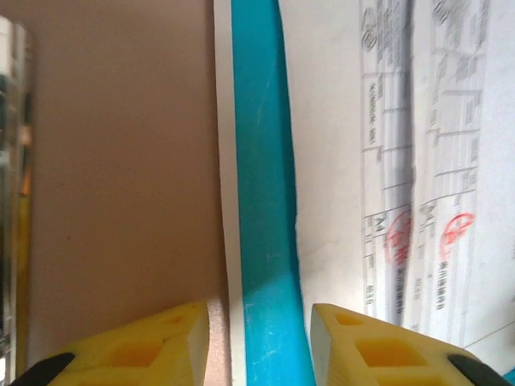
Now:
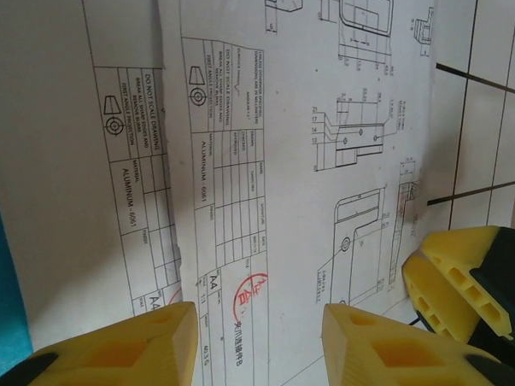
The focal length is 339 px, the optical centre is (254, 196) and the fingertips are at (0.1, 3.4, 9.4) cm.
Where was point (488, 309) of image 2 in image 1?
out of view
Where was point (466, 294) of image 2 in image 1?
out of view
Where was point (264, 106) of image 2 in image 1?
[488, 30]
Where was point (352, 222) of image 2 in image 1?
out of view
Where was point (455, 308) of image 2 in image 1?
out of view
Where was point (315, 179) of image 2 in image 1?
out of view
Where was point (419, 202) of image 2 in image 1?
out of view
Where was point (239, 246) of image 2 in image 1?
[453, 180]
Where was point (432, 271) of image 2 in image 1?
out of view
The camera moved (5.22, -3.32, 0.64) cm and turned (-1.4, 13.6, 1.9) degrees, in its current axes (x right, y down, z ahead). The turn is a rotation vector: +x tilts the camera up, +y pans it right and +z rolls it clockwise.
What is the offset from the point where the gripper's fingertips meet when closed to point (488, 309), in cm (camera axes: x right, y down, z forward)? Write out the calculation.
In image 1: out of view, so can't triangulate
Estimated depth ≈ 17.9 cm
Right of the camera = (x − centre x) × depth ÷ focal length = (488 − 254) × 17.9 ÷ 339 = 12.4 cm
Down from the camera = (y − centre y) × depth ÷ focal length = (309 − 196) × 17.9 ÷ 339 = 6.0 cm
Offset = (right, down, depth) − fingertips = (12.4, 6.0, 17.9) − (0.1, 3.4, 9.4) = (12.3, 2.6, 8.5) cm
Between the fingers? no
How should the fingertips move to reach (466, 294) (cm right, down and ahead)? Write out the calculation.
In image 1: out of view, so can't triangulate
Estimated depth ≈ 18.6 cm
Right of the camera ≈ 11.8 cm
Down from the camera ≈ 5.4 cm
Offset = (right, down, depth) − fingertips = (11.8, 5.4, 18.6) − (0.1, 3.4, 9.4) = (11.7, 2.0, 9.2) cm
Between the fingers? no
